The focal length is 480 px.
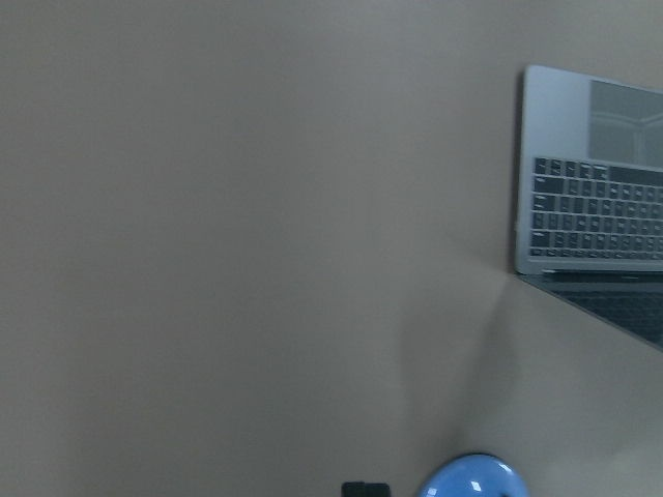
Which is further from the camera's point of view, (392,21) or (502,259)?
(502,259)

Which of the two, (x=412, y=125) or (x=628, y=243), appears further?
(x=628, y=243)

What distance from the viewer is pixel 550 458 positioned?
0.506 m

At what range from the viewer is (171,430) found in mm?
379

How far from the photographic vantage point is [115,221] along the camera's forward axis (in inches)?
14.27

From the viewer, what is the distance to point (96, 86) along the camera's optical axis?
0.357 m

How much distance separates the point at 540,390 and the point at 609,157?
0.850ft

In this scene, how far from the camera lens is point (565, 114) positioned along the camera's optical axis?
49.9 cm

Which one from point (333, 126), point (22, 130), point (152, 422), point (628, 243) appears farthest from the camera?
point (628, 243)

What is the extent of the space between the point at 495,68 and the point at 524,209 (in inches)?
5.64

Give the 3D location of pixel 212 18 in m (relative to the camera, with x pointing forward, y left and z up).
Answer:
(0.386, 0.095, 0.187)

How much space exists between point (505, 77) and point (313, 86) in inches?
8.01

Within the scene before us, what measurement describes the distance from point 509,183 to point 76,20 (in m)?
0.402

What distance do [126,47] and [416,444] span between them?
42.0 centimetres

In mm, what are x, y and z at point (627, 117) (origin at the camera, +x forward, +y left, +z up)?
(526, -323, 147)

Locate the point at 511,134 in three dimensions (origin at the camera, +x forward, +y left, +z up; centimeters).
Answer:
(48.4, -18.0, 11.8)

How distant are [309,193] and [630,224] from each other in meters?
0.365

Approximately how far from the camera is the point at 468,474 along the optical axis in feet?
1.534

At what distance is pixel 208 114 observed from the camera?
0.385 m

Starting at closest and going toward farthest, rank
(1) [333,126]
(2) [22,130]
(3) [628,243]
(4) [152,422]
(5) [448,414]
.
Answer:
(2) [22,130]
(4) [152,422]
(1) [333,126]
(5) [448,414]
(3) [628,243]

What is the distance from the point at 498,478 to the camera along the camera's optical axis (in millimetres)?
476

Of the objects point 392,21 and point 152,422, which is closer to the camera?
point 152,422

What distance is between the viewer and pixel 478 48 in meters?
0.472
